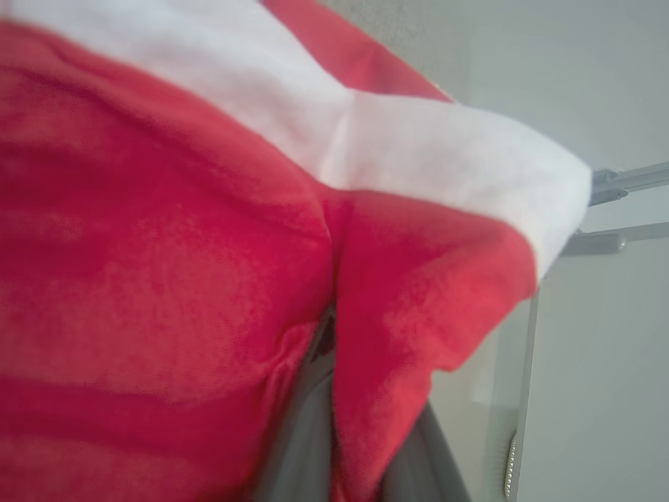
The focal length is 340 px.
Estimate depth: pixel (665, 28).
Answer: 39.3 cm
Range to pixel (658, 66)?
Answer: 42.7 cm
Is it more than 20 cm from the camera to pixel (649, 33)? Reply YES or NO.
Answer: YES
